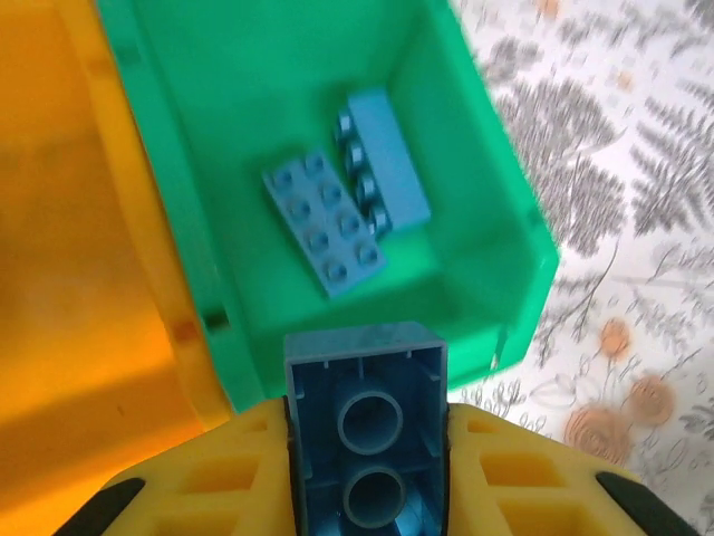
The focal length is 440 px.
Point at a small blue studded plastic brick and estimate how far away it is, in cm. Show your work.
Location: (391, 195)
Endpoints: (352, 96), (402, 229)
Apparent span = sqrt((402 - 352)^2 + (229 - 96)^2) = 142 px
True span ≈ 6.5 cm
Distance from the camera = focal length * true span / apparent span = 440 * 6.5 / 142 = 20.1 cm
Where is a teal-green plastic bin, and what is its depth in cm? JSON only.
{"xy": [239, 86], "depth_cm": 20.8}
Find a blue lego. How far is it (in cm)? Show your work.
Location: (324, 218)
Endpoints: (291, 162), (359, 280)
Apparent span = sqrt((359 - 291)^2 + (280 - 162)^2) = 136 px
True span ≈ 6.2 cm
Distance from the camera = focal length * true span / apparent span = 440 * 6.2 / 136 = 20.1 cm
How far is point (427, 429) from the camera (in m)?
0.080
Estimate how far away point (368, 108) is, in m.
0.197
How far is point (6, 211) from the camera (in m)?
0.191
